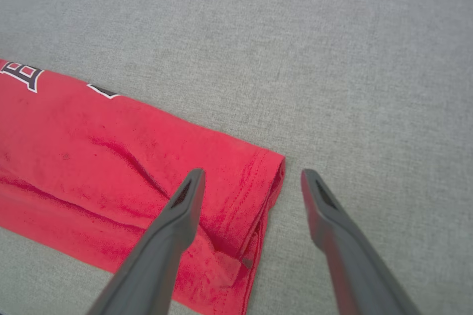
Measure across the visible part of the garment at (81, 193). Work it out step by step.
Physical span ~ 13.3 cm
Opposite edges: (60, 251), (118, 94)
Span in pixels = sqrt((118 - 60)**2 + (251 - 94)**2) = 167 px
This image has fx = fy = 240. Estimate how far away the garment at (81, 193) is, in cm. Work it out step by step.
Depth = focal length * physical span / span in pixels = 240 * 13.3 / 167 = 19.1 cm
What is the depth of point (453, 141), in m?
0.17
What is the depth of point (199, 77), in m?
0.21
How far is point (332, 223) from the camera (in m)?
0.08
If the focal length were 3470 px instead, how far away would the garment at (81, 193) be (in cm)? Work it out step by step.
Depth = focal length * physical span / span in pixels = 3470 * 13.3 / 167 = 276.4 cm
